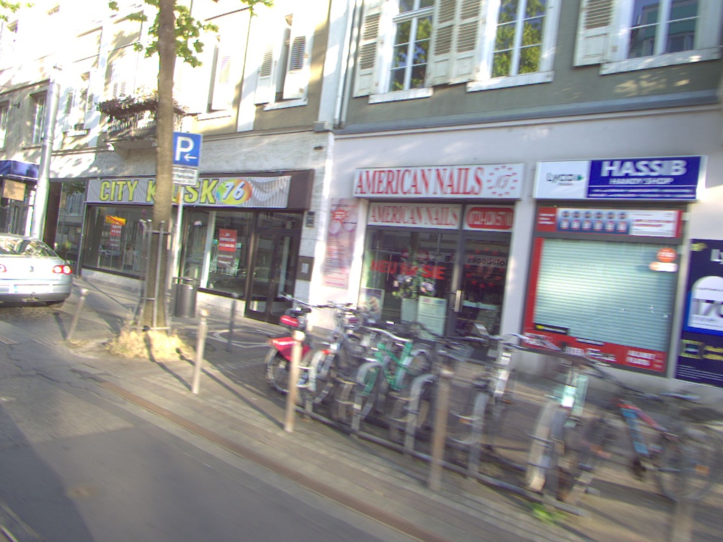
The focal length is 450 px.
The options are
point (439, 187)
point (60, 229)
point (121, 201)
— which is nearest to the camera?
point (439, 187)

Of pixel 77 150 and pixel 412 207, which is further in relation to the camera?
pixel 77 150

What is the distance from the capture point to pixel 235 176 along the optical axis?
38.4ft

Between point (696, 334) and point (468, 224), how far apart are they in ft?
13.2

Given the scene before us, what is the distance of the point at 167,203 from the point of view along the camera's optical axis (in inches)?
280

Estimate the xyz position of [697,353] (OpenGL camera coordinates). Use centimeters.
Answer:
(481, -114, -618)

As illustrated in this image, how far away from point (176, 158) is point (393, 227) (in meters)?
4.38

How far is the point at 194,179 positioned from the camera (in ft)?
27.2

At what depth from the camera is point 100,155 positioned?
52.7 feet

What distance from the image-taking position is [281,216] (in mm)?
12095

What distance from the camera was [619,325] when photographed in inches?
270

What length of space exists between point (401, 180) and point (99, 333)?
20.0ft

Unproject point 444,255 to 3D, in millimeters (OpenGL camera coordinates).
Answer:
(2781, 488, -14783)

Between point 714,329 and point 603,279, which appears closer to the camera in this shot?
point 714,329

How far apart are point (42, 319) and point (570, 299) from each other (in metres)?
9.46

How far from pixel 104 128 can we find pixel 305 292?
11.5 meters

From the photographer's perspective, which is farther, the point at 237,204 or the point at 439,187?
the point at 237,204

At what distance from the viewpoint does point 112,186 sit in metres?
15.1

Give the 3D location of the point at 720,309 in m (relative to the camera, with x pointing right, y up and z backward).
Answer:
(5.04, -0.52, -6.06)

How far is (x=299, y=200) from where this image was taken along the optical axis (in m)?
10.3

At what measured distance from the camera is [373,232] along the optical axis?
402 inches

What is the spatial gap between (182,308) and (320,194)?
3840 millimetres

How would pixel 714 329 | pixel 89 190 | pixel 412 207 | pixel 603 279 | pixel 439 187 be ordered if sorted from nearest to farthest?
pixel 714 329
pixel 603 279
pixel 439 187
pixel 412 207
pixel 89 190
